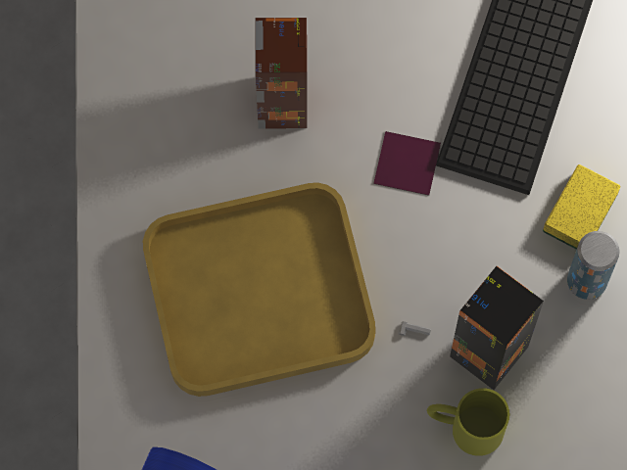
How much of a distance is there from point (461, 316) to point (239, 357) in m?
0.337

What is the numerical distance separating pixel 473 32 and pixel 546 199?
256 millimetres

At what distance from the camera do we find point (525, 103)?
319.3 cm

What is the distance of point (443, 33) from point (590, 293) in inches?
16.56

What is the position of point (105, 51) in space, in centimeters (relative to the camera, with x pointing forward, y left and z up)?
(323.3, 28.2, 24.9)

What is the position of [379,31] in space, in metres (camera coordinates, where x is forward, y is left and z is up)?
(3.243, -0.090, 0.276)

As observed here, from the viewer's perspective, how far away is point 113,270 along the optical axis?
3136 millimetres

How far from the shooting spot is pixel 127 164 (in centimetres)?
318.3

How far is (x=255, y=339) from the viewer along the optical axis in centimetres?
310.4

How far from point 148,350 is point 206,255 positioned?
0.486ft

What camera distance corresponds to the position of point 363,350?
121.10 inches

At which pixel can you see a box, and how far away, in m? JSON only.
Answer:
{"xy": [281, 72], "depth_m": 3.010}

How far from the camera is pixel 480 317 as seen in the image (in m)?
2.896

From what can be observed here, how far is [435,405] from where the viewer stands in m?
3.005

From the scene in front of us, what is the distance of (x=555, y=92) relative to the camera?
3.201m
